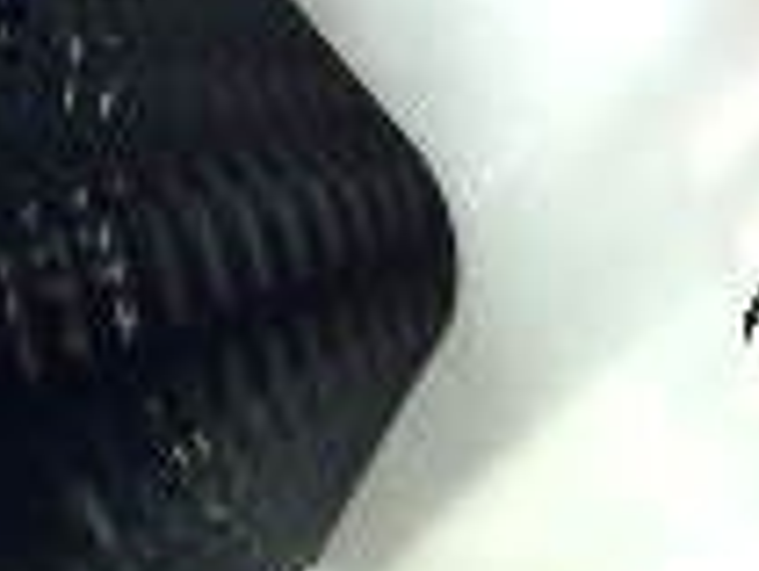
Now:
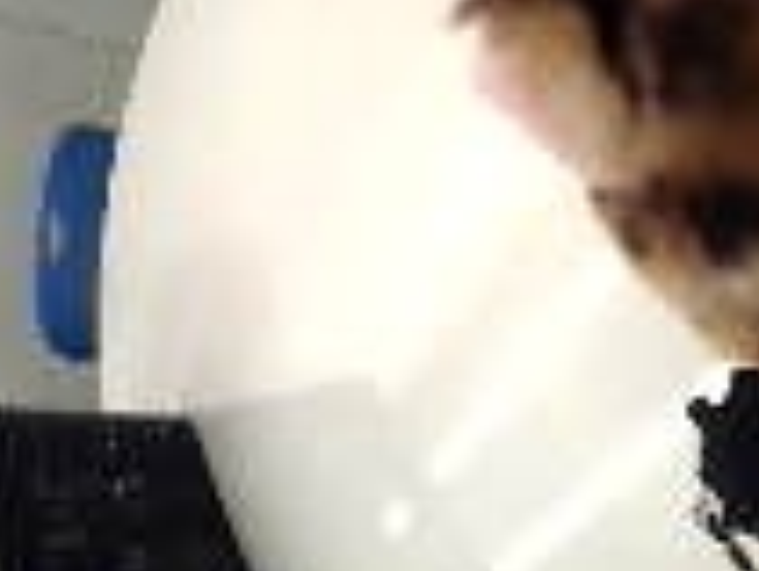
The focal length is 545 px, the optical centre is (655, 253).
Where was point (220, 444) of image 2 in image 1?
out of view
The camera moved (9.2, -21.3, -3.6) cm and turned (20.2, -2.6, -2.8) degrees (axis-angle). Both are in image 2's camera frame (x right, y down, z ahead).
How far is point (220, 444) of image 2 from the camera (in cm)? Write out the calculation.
Match in image 1: out of view, so can't triangulate
Depth by eye ≈ 23.4 cm
